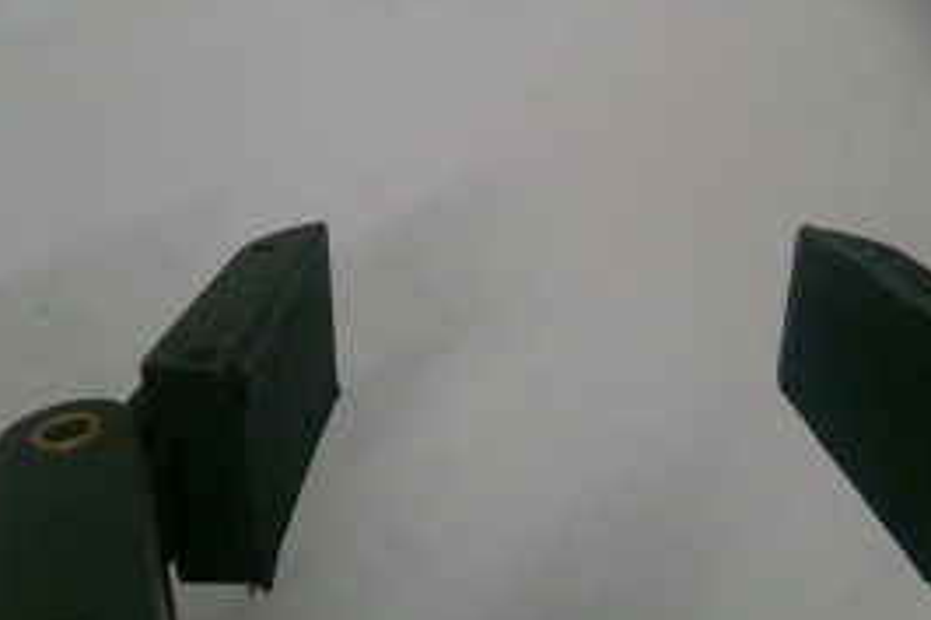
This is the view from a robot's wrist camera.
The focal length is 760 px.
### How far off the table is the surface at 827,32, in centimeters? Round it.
0 centimeters

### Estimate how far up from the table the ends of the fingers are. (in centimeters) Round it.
5 centimeters

